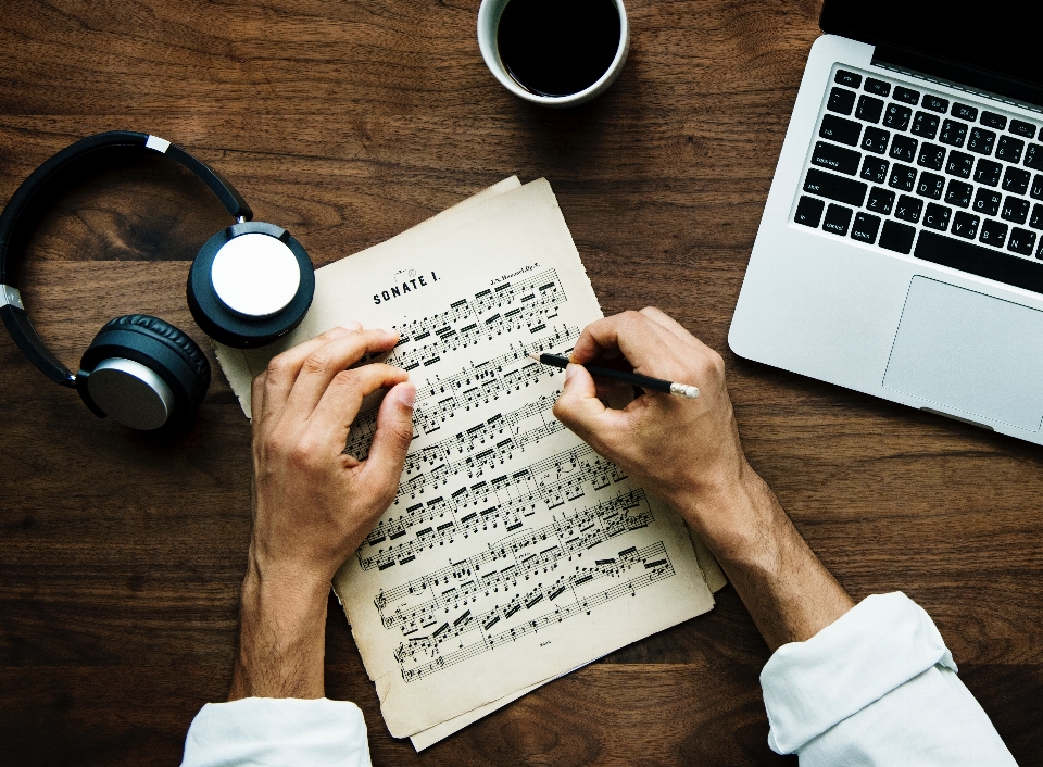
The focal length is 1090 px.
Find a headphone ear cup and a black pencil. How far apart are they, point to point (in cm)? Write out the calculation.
Headphone ear cup: pixel (143, 373), depth ≈ 69.0 cm
Black pencil: pixel (625, 376), depth ≈ 67.4 cm
Gap in the image plane ≈ 30.2 cm
Depth gap = 69.0 - 67.4 = 1.6 cm
Straight-line distance = √(gap in the image plane² + depth gap²) = √(30.2² + 1.6²) = 30.2 cm
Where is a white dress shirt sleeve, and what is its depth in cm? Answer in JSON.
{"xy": [876, 694], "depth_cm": 66.5}
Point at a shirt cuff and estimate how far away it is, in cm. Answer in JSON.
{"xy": [847, 668], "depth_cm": 67.4}
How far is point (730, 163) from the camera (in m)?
0.730
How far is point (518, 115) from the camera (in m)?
0.736
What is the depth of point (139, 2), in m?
0.739
